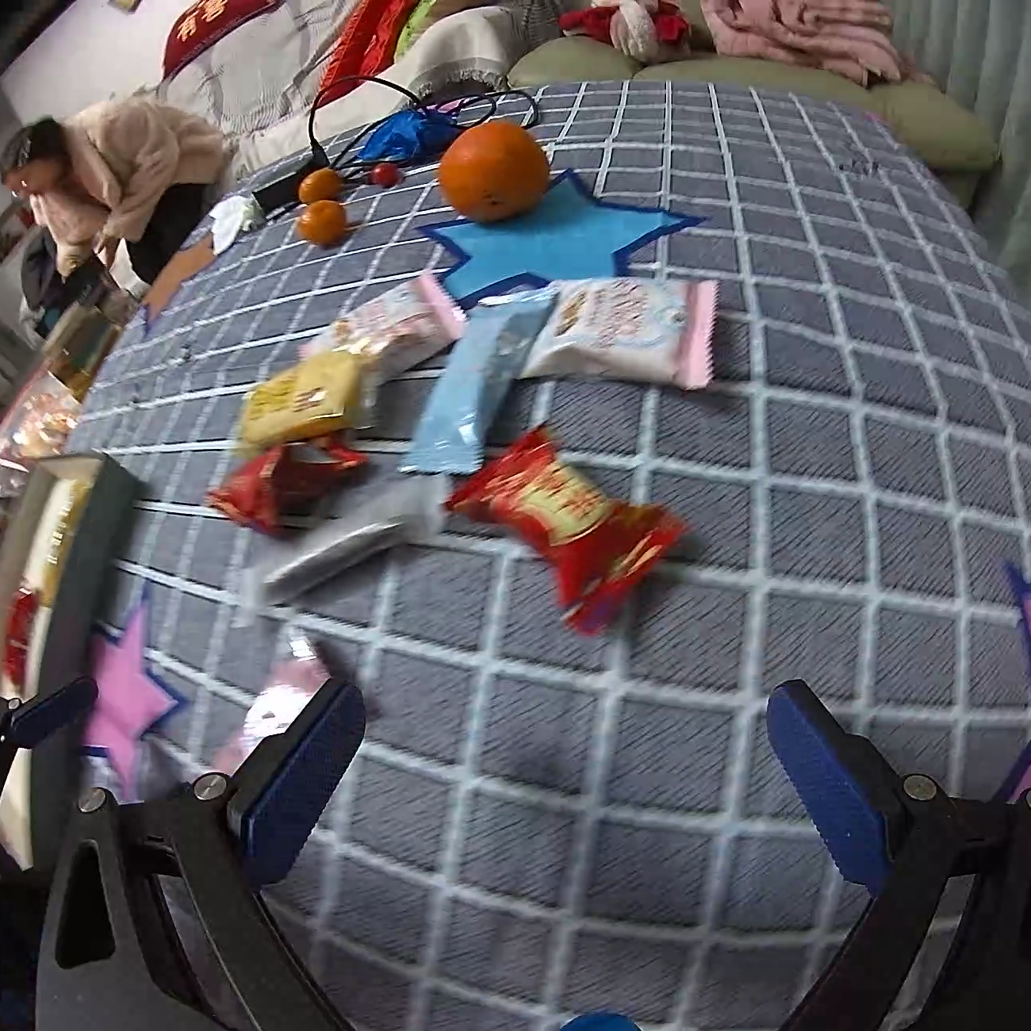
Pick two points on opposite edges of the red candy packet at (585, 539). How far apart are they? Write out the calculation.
Physical size ≈ 6.1 cm
Endpoints: (491, 459), (638, 584)
Size in pixels = √((638 − 491)² + (584 − 459)²) = 193 px
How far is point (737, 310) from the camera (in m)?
0.191
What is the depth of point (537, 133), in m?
0.296
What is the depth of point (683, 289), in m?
0.174
